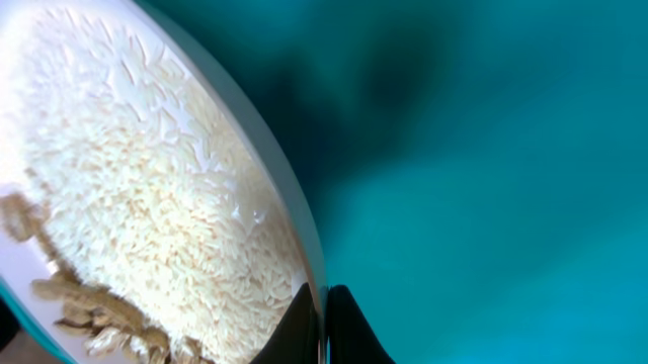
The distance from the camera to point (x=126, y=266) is 0.124m.
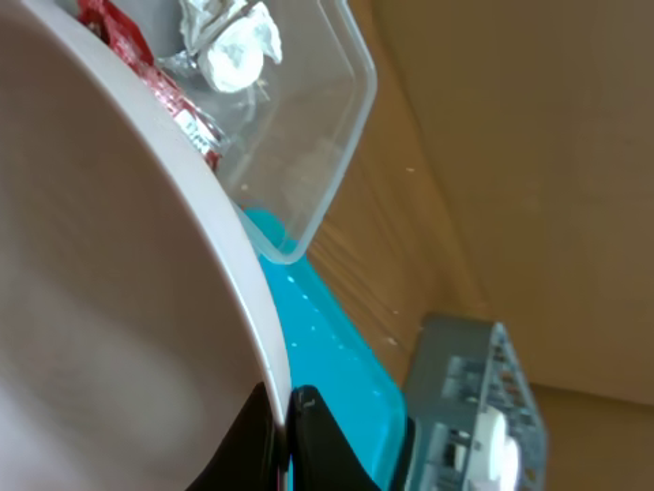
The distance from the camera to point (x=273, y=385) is 0.072m.
